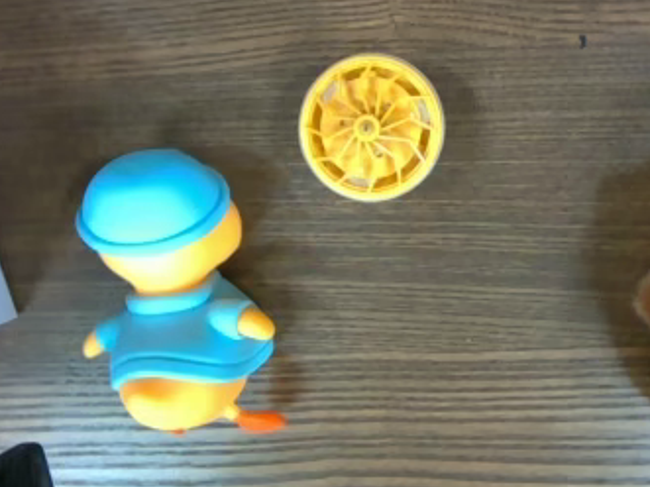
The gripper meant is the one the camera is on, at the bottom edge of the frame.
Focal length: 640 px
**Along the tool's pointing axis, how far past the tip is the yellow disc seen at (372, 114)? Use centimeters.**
Roughly 15.0 cm.

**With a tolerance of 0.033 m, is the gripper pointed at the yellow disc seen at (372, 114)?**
Yes.

